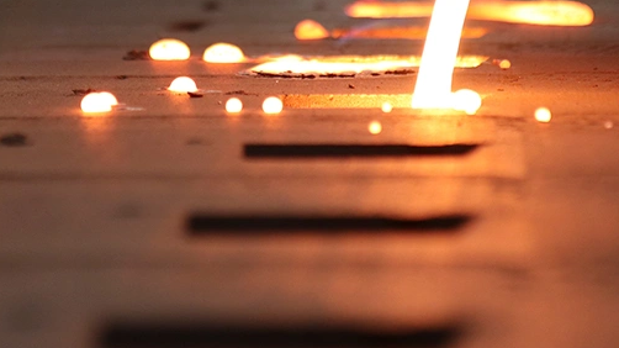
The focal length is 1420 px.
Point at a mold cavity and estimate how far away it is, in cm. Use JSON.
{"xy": [274, 338], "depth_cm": 54.6}
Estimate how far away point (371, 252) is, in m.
0.59
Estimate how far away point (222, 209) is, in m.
0.62
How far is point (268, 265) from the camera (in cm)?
58.0
